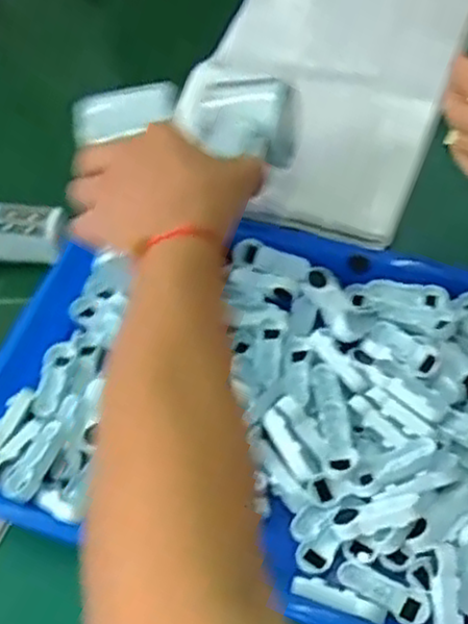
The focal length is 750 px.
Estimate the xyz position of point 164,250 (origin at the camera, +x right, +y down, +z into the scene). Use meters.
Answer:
(-0.031, -0.026, 0.336)

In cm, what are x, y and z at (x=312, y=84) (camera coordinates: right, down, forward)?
(6.5, -18.5, 64.9)

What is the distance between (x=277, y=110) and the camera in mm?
506

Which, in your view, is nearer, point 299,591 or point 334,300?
point 299,591

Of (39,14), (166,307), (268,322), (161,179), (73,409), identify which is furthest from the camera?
(39,14)

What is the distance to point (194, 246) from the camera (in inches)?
13.48

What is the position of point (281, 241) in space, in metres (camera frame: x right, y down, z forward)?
(0.032, -0.046, 0.516)

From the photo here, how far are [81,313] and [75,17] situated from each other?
0.710 m

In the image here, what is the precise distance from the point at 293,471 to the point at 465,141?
225 mm

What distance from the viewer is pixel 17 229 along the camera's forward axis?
53.4cm

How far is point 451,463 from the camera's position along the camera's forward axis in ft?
1.324

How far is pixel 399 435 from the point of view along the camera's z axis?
417 millimetres

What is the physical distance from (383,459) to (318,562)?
6.7 cm

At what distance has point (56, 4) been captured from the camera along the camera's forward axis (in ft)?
3.507

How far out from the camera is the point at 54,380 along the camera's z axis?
0.469m

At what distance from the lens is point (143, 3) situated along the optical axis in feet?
3.511

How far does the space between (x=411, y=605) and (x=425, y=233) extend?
0.412m

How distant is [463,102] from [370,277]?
0.384 ft

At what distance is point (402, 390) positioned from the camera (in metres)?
0.427

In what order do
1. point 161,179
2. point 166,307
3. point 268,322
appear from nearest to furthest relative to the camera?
point 166,307, point 161,179, point 268,322

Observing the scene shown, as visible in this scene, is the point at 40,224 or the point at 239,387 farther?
the point at 40,224

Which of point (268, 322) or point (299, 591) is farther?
point (268, 322)

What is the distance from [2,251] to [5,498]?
19.8cm
